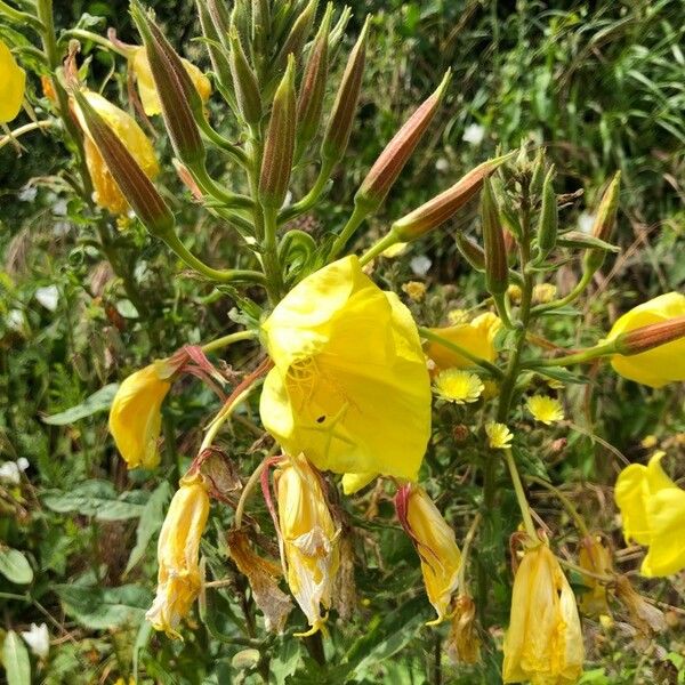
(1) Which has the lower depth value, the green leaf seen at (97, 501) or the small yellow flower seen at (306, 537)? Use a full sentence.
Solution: Of the green leaf seen at (97, 501) and the small yellow flower seen at (306, 537), nearest the camera position is the small yellow flower.
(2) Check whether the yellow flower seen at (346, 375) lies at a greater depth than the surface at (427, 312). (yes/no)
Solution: no
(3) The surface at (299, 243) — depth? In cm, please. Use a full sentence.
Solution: The z-distance from the camera to the surface at (299, 243) is 42.5 centimeters.
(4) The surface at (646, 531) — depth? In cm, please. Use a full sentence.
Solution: Measured from the camera, the surface at (646, 531) is 47.0 centimeters away.
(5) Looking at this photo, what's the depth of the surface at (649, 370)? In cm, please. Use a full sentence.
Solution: Relative to the camera, the surface at (649, 370) sits at a depth of 45.5 centimeters.
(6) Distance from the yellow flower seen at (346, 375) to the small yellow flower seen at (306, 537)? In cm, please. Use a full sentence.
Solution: The straight-line distance between the small yellow flower seen at (306, 537) and the yellow flower seen at (346, 375) is 4.8 centimeters.
